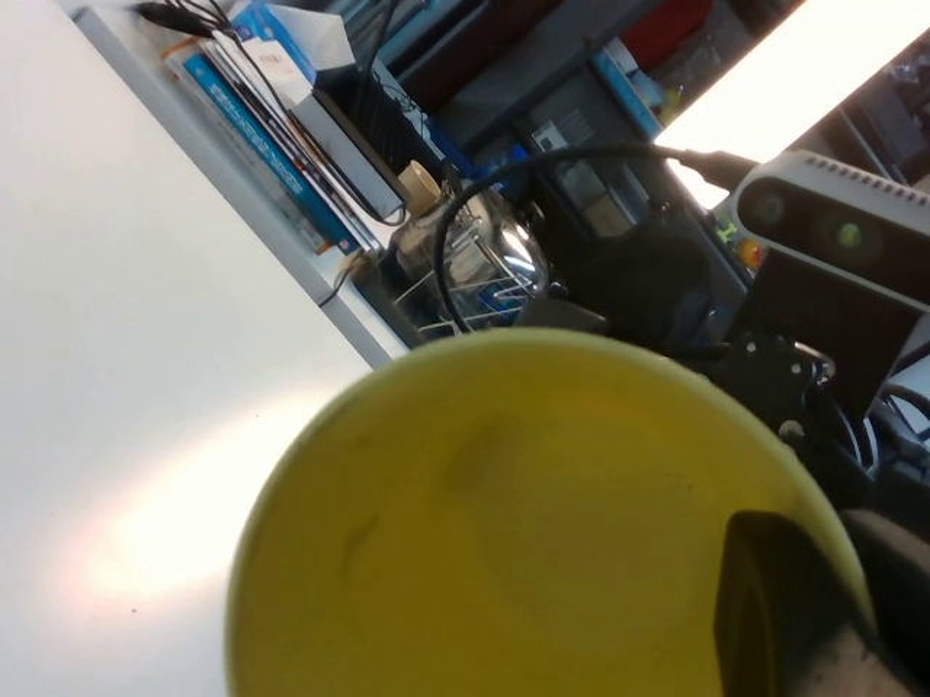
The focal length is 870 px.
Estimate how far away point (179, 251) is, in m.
0.762
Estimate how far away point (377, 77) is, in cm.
156.6
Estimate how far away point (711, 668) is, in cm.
15.2
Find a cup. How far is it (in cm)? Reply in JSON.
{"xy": [496, 537], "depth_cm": 16.4}
